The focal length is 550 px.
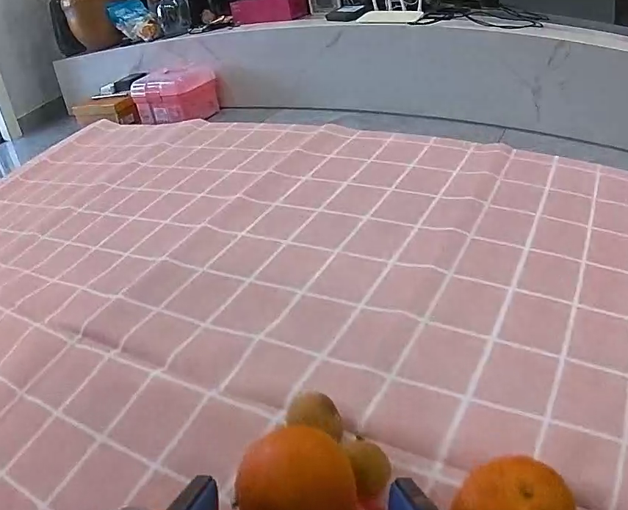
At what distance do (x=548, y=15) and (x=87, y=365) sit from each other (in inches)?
70.15

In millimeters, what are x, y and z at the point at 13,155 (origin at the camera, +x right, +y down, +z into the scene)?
(-1354, -510, 2231)

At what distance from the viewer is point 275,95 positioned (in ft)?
6.260

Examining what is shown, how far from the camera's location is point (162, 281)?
36.3cm

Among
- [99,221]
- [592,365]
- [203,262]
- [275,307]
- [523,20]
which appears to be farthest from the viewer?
[523,20]

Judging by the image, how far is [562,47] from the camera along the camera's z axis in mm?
1344

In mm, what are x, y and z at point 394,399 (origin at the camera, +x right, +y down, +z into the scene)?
(38, 67, 250)

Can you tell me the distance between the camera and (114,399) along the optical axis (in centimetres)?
27.3

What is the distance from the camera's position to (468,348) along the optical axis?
27.4 cm

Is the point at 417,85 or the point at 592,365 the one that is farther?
the point at 417,85

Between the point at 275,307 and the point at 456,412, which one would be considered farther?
the point at 275,307

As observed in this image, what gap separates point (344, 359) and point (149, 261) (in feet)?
0.603

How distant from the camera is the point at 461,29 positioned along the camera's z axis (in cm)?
146.7

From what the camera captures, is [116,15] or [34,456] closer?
[34,456]

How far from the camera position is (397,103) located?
5.593 feet

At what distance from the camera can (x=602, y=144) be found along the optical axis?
4.703ft

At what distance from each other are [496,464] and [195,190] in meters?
0.372

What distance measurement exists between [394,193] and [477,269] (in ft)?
0.384

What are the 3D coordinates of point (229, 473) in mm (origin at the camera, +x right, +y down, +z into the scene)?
(-37, 95, 225)

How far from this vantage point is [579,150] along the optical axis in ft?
4.695

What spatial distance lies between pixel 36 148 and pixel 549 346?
2442 mm

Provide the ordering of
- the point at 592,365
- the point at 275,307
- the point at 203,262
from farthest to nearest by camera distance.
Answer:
the point at 203,262 > the point at 275,307 > the point at 592,365

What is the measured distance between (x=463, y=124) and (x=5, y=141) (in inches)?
87.26
